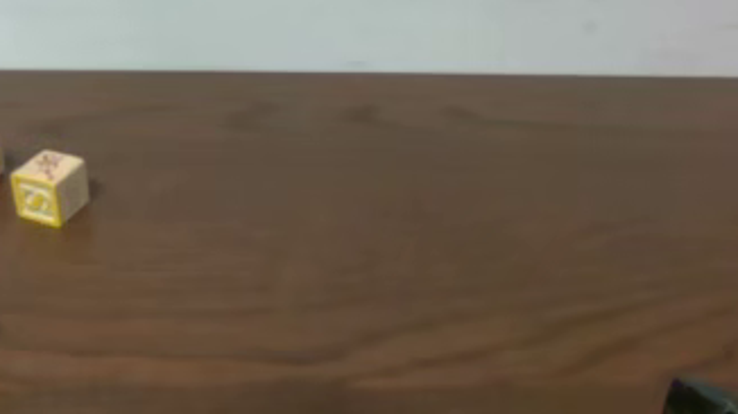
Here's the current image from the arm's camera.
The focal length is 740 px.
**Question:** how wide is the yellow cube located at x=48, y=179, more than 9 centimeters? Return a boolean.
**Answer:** false

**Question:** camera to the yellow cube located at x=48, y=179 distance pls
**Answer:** around 0.407 meters

